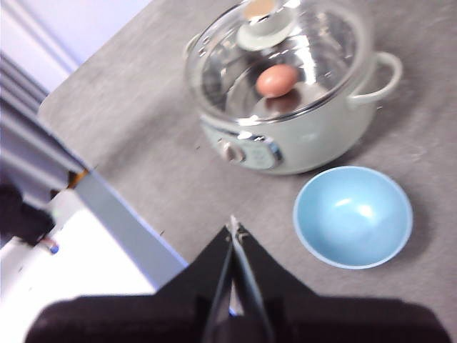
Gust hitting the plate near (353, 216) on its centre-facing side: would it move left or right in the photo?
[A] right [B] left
A

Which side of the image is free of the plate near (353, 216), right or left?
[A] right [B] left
B

